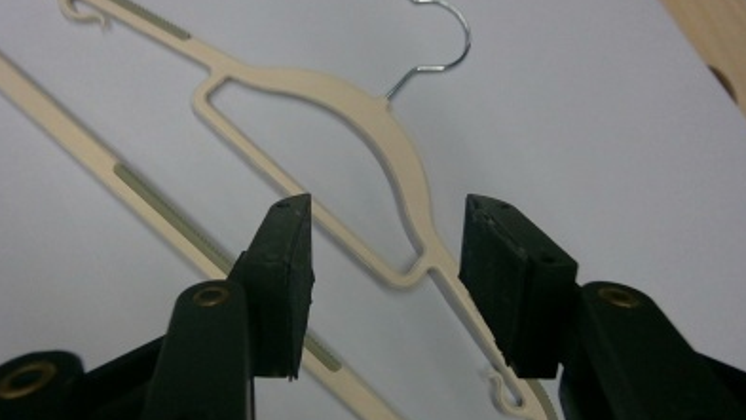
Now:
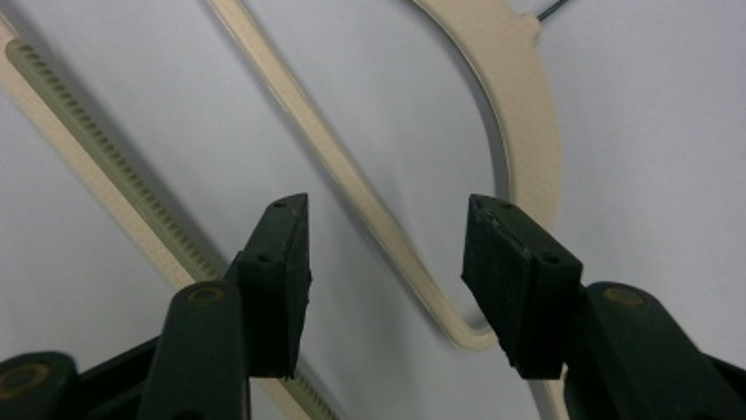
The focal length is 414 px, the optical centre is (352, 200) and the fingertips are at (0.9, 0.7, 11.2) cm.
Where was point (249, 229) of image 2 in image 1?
[250, 230]
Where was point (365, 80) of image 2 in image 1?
[302, 149]
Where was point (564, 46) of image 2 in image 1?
[405, 108]
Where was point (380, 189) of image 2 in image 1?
[332, 210]
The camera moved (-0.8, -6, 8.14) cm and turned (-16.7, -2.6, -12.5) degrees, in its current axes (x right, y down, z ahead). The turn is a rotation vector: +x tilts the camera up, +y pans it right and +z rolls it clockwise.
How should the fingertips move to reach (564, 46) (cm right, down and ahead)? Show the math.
In image 1: (405, 108)
Lens distortion: small
With the camera's turn undone = (405, 108) rotated by (16.7, 2.6, 12.5) degrees = (467, -14)
Parallax in x = 467 − 564 = -97 px
Pixels from centre = 467 − 352 = 115 px
Depth = (focal length × move right − pixels from centre × move ahead) ÷ parallax = (414 × (-0.8) − 115 × 8.14) ÷ (-97) = (-331.2 − 936.1) ÷ (-97) = -1267.3 ÷ (-97) = 13.1 cm
Right of the camera = (x − centre x) × depth ÷ focal length = (564 − 352) × 13.1 ÷ 414 = 6.7 cm
Down from the camera = (y − centre y) × depth ÷ focal length = (46 − 200) × 13.1 ÷ 414 = -4.9 cm
From the fingertips = (right, down, depth) − fingertips = (6.7, -4.9, 13.1) − (0.9, 0.7, 11.2) = (5.8, -5.6, 1.9) cm
Between the fingers? no
